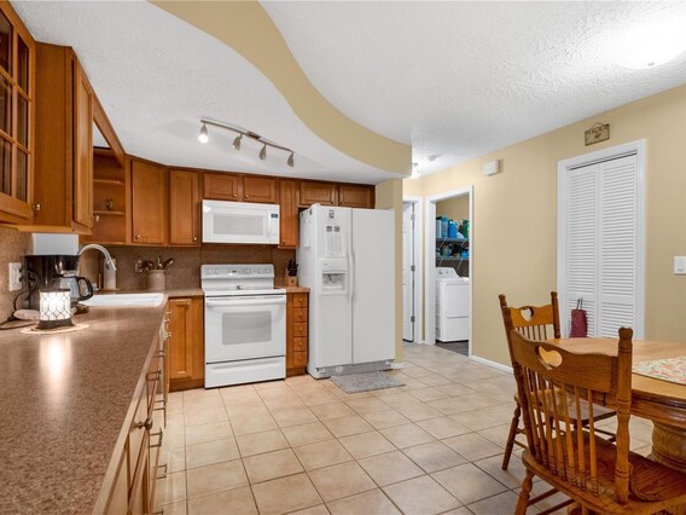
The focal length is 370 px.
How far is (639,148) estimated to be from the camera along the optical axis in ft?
9.35

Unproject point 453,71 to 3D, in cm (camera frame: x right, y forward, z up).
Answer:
(73, 247, 123)

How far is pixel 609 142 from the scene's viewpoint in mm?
3069

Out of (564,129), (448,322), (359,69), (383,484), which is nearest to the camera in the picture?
(383,484)

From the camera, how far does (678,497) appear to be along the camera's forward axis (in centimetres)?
116

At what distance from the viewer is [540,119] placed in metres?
3.28

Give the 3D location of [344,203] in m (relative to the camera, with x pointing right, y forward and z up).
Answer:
(0.02, 4.41, 0.63)

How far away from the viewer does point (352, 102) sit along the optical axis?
9.68ft

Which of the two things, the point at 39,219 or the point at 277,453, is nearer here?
the point at 39,219

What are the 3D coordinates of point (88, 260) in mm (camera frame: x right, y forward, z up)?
(-2284, 3421, -28)

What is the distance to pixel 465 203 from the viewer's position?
6697mm

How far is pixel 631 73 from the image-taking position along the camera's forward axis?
97.6 inches

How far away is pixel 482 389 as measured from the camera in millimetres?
3426

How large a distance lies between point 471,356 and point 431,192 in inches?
87.6

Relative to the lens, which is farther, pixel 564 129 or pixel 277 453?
pixel 564 129

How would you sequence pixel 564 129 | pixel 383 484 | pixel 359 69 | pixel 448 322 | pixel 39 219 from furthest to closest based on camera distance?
pixel 448 322
pixel 564 129
pixel 359 69
pixel 383 484
pixel 39 219

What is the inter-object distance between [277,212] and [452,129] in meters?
1.94

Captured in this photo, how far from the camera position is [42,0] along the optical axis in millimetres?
1387

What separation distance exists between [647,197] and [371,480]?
285 cm

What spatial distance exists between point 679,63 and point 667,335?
6.06 feet

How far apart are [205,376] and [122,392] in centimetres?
283

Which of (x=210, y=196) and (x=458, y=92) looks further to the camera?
(x=210, y=196)

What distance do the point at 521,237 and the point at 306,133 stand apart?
249cm
